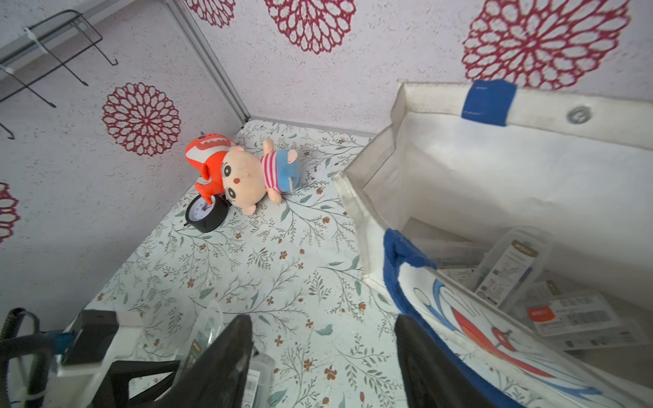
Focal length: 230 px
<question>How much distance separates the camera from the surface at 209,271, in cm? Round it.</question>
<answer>The depth of the surface at 209,271 is 48 cm.</answer>
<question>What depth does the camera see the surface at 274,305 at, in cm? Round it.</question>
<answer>The photo places the surface at 274,305 at a depth of 40 cm.</answer>
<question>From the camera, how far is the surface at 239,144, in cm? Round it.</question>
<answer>The z-distance from the camera to the surface at 239,144 is 71 cm.</answer>
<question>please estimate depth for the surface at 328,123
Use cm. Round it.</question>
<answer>The surface at 328,123 has a depth from the camera of 65 cm.</answer>
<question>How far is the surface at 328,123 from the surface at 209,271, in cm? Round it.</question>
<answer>From the surface at 328,123 to the surface at 209,271 it is 46 cm.</answer>
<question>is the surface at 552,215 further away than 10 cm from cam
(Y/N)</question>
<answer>Y</answer>
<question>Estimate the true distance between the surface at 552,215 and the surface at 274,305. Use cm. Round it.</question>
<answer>The distance from the surface at 552,215 to the surface at 274,305 is 39 cm.</answer>
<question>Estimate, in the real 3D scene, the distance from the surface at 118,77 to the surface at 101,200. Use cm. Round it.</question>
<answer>distance from the surface at 118,77 to the surface at 101,200 is roughly 28 cm</answer>
